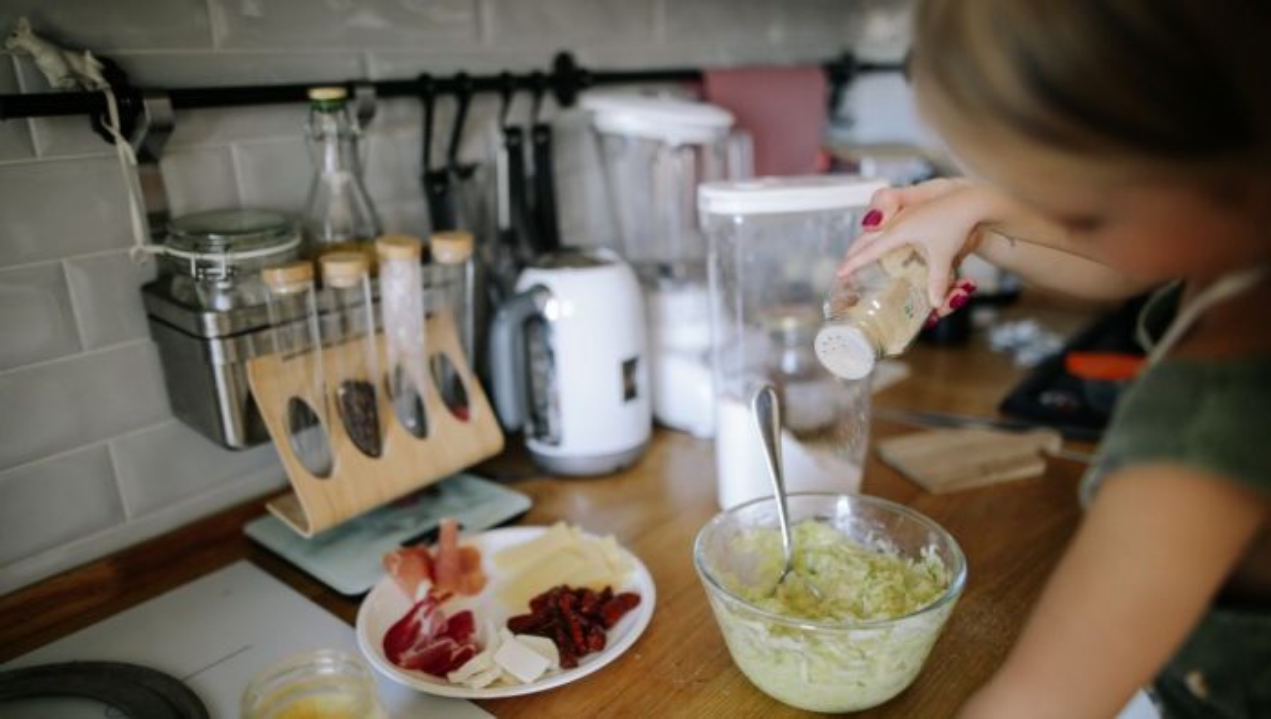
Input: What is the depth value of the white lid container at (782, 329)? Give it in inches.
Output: 49.7
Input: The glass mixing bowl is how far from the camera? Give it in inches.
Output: 33.4
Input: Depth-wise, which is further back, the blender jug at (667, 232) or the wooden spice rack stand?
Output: blender jug
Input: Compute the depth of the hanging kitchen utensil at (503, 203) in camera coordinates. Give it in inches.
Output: 50.2
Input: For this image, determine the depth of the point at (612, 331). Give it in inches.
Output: 45.8
